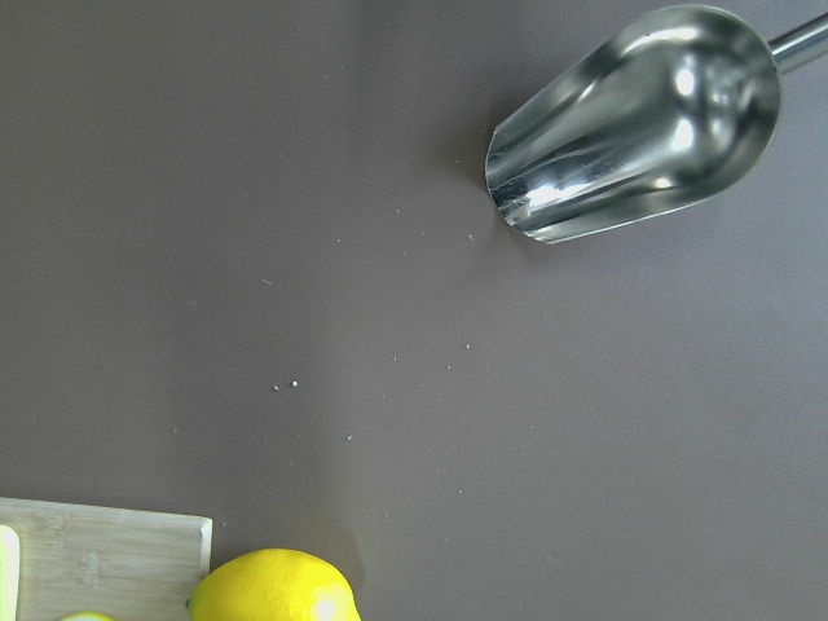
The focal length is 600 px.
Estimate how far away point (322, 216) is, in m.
0.342
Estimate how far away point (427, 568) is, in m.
0.362
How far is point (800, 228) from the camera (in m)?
0.351
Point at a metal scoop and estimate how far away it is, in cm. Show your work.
Pixel: (634, 123)
Edges: (611, 39), (719, 192)
Span in pixels = sqrt((719 - 611)^2 + (192 - 39)^2) = 187 px
Actual span: about 9.8 cm
Depth = focal length * actual span / span in pixels = 600 * 9.8 / 187 = 31.4 cm
